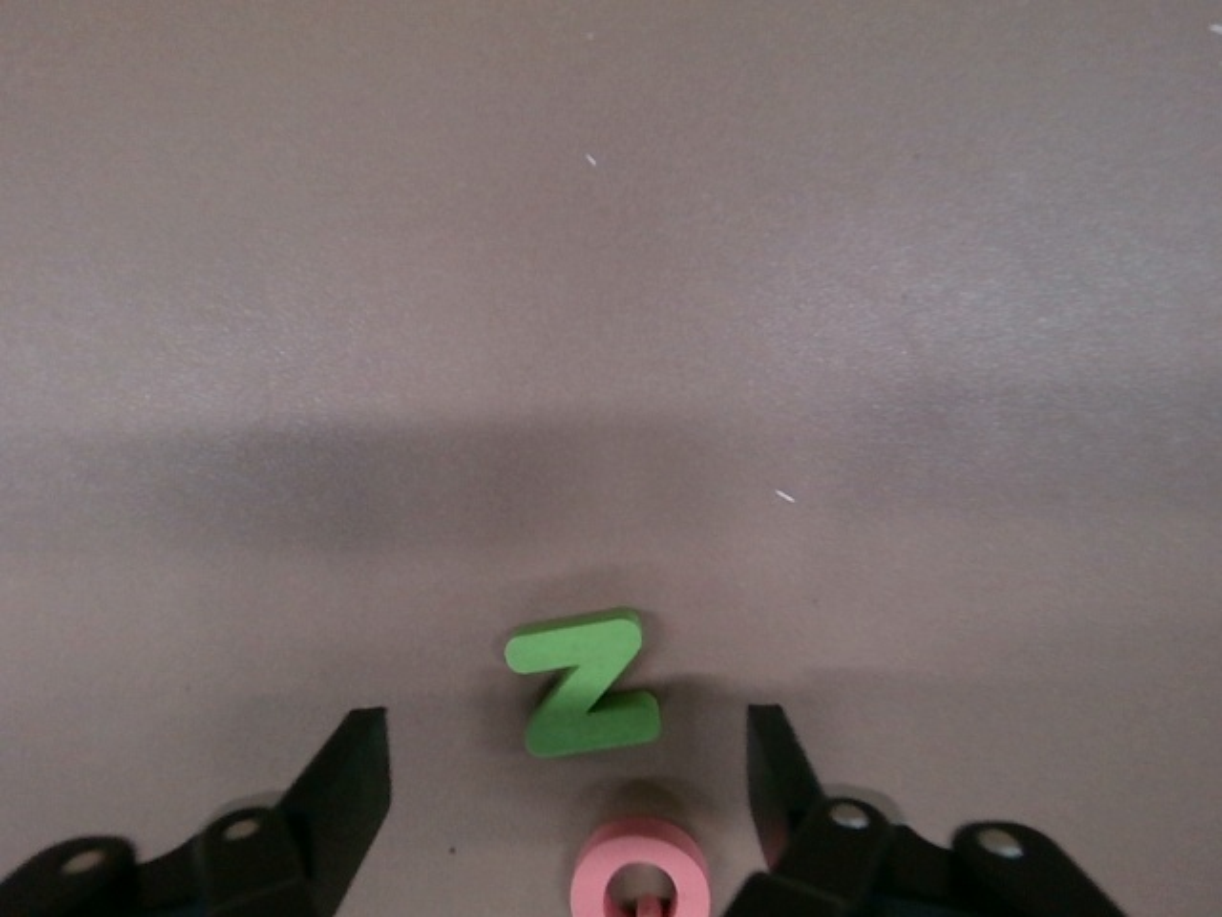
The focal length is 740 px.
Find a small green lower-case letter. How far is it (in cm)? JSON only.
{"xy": [579, 717], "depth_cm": 17.1}
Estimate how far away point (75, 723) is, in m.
0.187
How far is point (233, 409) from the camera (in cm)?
17.7
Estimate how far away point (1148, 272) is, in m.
0.161
